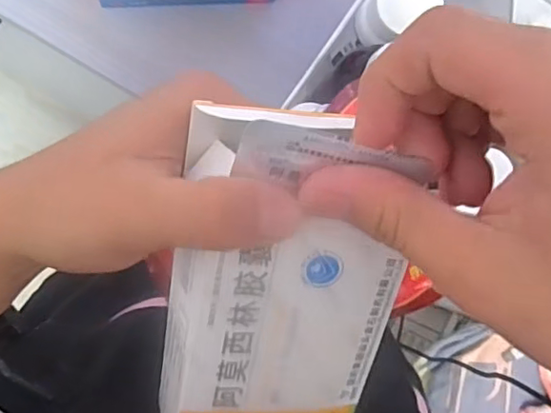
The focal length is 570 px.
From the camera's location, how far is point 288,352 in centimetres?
20.9

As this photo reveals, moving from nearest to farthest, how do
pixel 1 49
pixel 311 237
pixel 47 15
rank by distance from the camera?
pixel 311 237, pixel 47 15, pixel 1 49

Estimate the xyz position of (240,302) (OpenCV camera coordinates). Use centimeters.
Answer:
(-1.3, 3.2, 19.5)

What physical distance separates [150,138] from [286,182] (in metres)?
0.046

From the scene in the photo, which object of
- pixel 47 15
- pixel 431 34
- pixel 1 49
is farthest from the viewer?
pixel 1 49

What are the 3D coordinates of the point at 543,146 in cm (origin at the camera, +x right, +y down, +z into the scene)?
(6.0, -1.4, 13.5)

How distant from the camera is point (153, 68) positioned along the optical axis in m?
0.446

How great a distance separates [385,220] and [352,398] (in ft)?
0.301

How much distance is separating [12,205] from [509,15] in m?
0.351

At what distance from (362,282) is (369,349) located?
0.106ft

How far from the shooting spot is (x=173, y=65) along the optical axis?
1.470 feet

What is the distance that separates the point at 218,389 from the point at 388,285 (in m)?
0.071

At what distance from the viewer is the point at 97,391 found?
0.795ft

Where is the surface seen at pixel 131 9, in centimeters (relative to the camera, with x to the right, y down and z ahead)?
(-11.6, -15.8, 43.0)

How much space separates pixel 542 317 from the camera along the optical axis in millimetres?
151

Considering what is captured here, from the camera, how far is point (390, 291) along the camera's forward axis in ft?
0.677

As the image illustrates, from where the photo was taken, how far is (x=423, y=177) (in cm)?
18.0

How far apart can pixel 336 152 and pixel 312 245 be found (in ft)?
0.111

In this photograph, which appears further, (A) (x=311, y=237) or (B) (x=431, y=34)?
(A) (x=311, y=237)

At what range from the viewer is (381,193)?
0.167 m

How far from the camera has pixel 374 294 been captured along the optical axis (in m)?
0.205

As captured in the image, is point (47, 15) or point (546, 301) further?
point (47, 15)
